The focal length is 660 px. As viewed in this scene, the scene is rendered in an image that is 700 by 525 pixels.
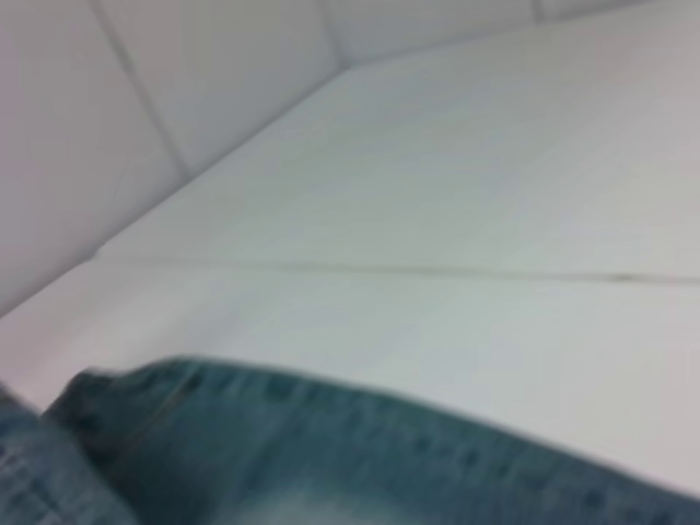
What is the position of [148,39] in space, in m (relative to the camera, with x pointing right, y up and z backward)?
(-0.270, 0.290, -0.863)

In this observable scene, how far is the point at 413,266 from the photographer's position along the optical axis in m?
0.52

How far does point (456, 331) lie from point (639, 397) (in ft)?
0.42

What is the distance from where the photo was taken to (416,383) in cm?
39.6

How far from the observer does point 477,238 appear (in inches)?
20.24

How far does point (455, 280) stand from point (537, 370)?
0.12 meters

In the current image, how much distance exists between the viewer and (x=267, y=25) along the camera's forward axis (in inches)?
39.94

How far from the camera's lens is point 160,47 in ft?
2.88

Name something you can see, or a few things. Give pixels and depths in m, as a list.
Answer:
- wall panel joint [143, 100]: 0.862 m

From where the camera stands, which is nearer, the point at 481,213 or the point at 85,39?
the point at 481,213

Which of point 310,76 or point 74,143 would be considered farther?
point 310,76

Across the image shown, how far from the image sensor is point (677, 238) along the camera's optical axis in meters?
0.42

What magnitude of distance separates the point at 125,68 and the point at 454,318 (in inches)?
23.56

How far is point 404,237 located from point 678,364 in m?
0.27

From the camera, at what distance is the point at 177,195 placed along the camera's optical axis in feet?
3.01

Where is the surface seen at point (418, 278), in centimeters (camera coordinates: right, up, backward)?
(4.7, -1.1, -50.2)

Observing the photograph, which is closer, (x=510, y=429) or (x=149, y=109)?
(x=510, y=429)

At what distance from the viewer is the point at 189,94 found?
91.8 centimetres
